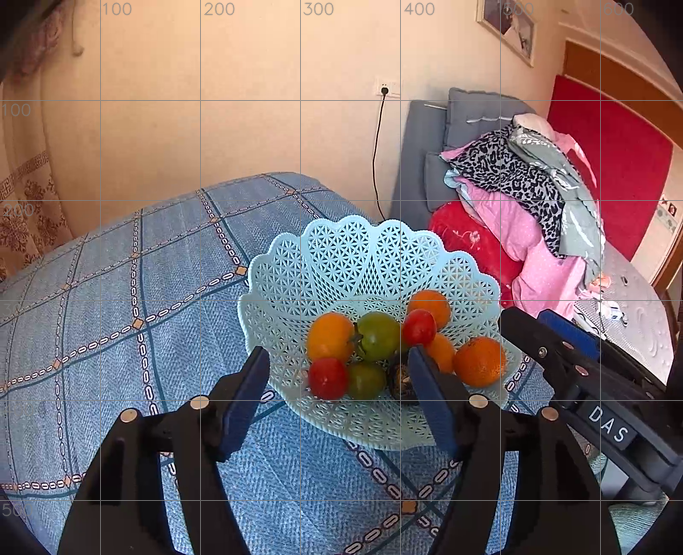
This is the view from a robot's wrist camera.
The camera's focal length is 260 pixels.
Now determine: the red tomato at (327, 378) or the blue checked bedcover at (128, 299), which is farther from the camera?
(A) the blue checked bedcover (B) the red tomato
A
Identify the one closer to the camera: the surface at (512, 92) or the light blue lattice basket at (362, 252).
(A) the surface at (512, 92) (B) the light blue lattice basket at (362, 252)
B
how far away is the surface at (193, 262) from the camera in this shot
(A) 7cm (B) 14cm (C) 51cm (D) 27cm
D
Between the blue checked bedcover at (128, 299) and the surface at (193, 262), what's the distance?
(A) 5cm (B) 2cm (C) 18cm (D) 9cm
D
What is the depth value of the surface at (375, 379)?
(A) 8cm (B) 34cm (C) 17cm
C
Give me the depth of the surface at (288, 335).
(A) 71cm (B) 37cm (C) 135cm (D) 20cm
D
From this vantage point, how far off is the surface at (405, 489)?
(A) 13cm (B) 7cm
A
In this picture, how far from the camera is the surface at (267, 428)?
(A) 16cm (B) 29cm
A
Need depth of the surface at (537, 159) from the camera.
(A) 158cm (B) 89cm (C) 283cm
B
